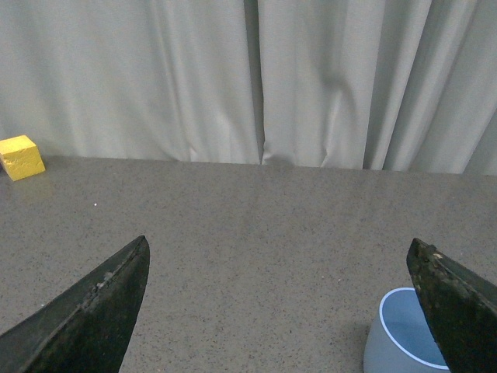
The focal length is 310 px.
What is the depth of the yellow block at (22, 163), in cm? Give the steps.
Real size ≈ 8.1 cm
Edges: (14, 138), (27, 177)
Size in the image = √((27 - 14)² + (177 - 138)²) = 41 px
Depth = focal length · real size / size in the image = 310 · 8.1 / 41 = 61.2 cm
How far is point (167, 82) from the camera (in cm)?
58.9
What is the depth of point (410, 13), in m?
0.529
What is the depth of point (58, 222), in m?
0.499
